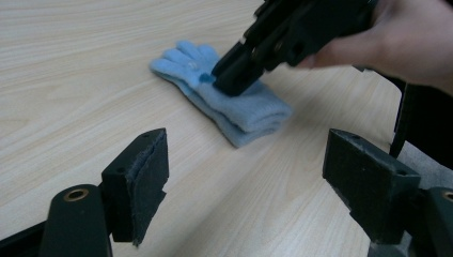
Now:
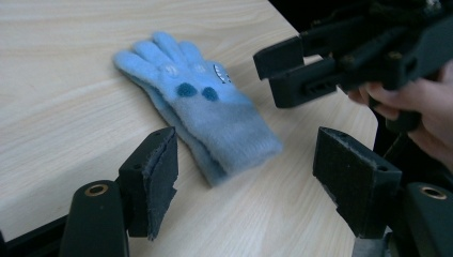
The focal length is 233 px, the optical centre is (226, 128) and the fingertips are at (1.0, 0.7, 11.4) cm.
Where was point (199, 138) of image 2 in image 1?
[219, 110]
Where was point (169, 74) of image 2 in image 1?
[191, 68]
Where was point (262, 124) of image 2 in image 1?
[270, 94]
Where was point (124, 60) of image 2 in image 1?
[157, 64]
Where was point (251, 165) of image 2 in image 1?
[266, 125]
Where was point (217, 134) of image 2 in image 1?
[232, 103]
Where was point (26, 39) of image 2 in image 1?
[90, 61]
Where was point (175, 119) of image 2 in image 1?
[200, 100]
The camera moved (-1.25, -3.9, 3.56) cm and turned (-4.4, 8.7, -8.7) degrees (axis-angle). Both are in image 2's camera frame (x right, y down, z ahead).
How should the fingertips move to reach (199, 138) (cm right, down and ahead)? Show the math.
Same point in image 1: (219, 110)
Lens distortion: small
With the camera's turn undone = (219, 110) rotated by (4.4, -8.7, 8.7) degrees = (187, 88)
Disparity in y = 88 − 138 = -50 px
Pixels from centre = 88 − 128 = -40 px
Depth = (focal length × move down − pixels from centre × move ahead) / disparity = (233 × (-3.9) − (-40) × 3.56) / (-50) = (-908.7 − (-142.4)) / (-50) = -766.3 / (-50) = 15.3 cm
Right of the camera = (x − centre x) × depth / focal length = (199 − 226) × 15.3 / 233 = -1.8 cm
Down from the camera = (y − centre y) × depth / focal length = (138 − 128) × 15.3 / 233 = 0.7 cm
Offset = (right, down, depth) − fingertips = (-1.8, 0.7, 15.3) − (1.0, 0.7, 11.4) = (-2.8, 0.0, 3.9) cm
Between the fingers? no
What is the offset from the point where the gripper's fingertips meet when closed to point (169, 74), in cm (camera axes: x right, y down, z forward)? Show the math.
Same point in image 1: (191, 68)
Lens distortion: small
With the camera's turn undone = (191, 68) rotated by (4.4, -8.7, 8.7) degrees = (164, 39)
Disparity in y = 39 − 74 = -35 px
Pixels from centre = 39 − 128 = -89 px
Depth = (focal length × move down − pixels from centre × move ahead) / disparity = (233 × (-3.9) − (-89) × 3.56) / (-35) = (-908.7 − (-316.84)) / (-35) = -591.86 / (-35) = 16.9 cm
Right of the camera = (x − centre x) × depth / focal length = (169 − 226) × 16.9 / 233 = -4.1 cm
Down from the camera = (y − centre y) × depth / focal length = (74 − 128) × 16.9 / 233 = -3.9 cm
Offset = (right, down, depth) − fingertips = (-4.1, -3.9, 16.9) − (1.0, 0.7, 11.4) = (-5.1, -4.6, 5.5) cm
Between the fingers? no
